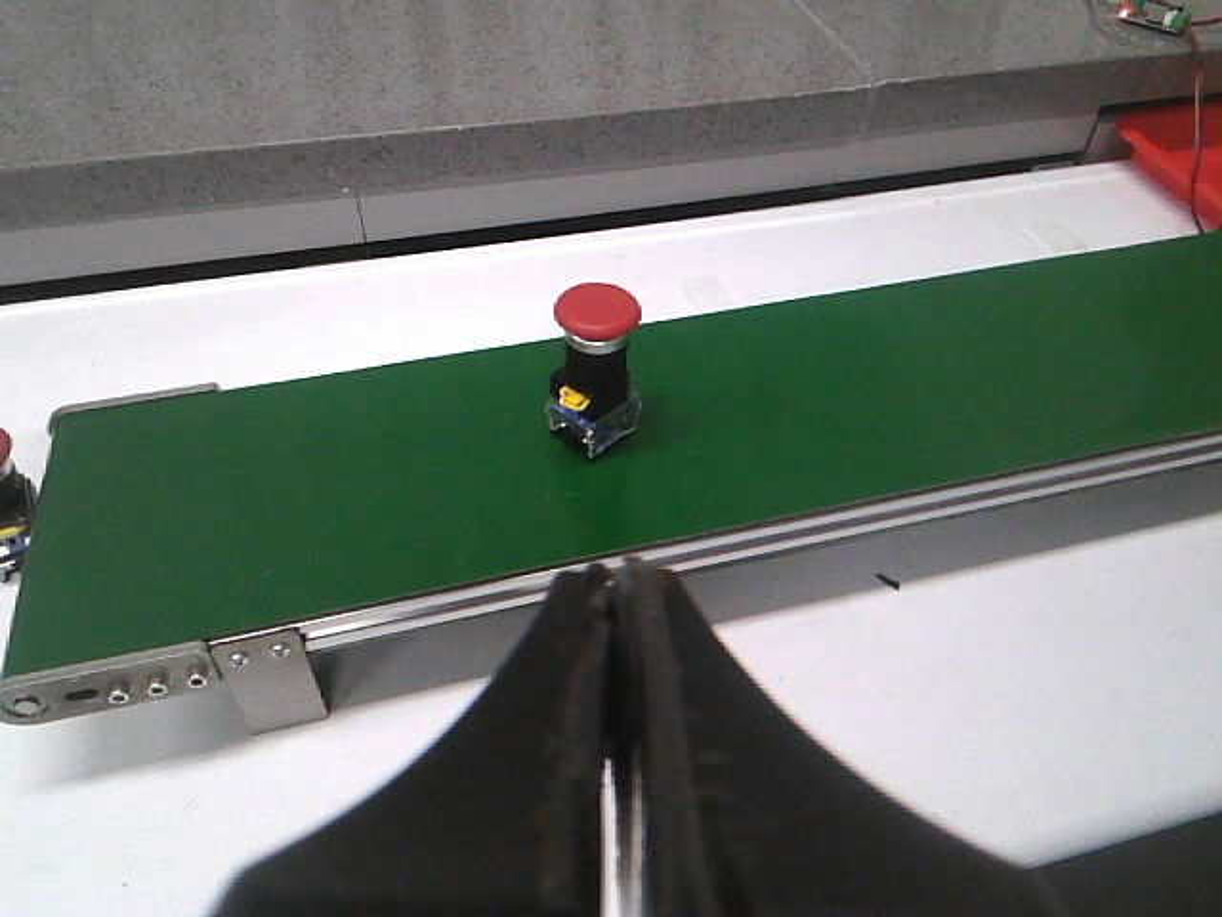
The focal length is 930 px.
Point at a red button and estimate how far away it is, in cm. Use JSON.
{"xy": [592, 310], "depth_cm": 40.1}
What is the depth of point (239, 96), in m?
0.638
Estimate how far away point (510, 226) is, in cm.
69.2
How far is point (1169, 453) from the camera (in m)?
0.456
